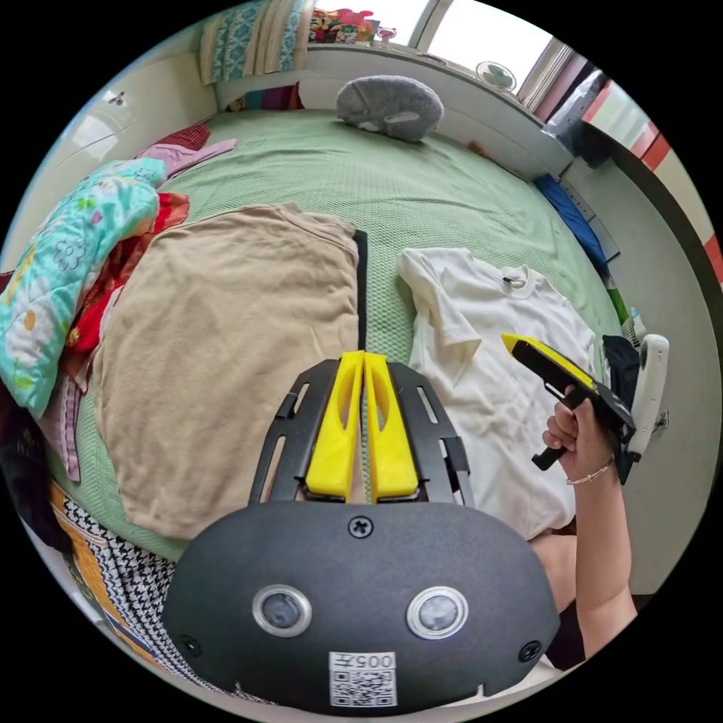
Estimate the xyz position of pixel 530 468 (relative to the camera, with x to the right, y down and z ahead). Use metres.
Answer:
(0.329, 0.203, 0.314)

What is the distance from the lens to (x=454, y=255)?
38.8cm

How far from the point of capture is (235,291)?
20.0 centimetres

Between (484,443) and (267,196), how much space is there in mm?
689

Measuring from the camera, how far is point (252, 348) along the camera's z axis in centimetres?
20.1

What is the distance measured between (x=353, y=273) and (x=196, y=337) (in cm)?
20.8

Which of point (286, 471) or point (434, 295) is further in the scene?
point (434, 295)

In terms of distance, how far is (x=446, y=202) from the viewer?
1.568 ft

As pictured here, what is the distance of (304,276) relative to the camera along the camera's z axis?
239 mm

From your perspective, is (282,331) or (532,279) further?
(532,279)

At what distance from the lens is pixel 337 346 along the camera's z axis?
23.4 centimetres

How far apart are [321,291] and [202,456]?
0.742ft

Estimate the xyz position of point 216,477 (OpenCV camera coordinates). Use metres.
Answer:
(-0.152, 0.114, 0.166)

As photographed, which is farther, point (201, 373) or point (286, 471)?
point (201, 373)

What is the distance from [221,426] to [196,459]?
1.80 inches

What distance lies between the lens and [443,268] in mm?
380

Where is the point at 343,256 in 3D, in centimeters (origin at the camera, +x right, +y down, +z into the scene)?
(-2.9, -14.3, 25.5)

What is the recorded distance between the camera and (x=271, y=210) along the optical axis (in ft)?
0.740

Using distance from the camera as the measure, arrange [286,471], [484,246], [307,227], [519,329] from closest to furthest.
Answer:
[286,471] → [307,227] → [519,329] → [484,246]

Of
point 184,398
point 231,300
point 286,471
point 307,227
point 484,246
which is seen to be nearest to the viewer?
point 286,471

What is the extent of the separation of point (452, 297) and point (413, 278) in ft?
0.326

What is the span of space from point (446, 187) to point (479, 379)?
658 mm

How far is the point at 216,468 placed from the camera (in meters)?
0.167
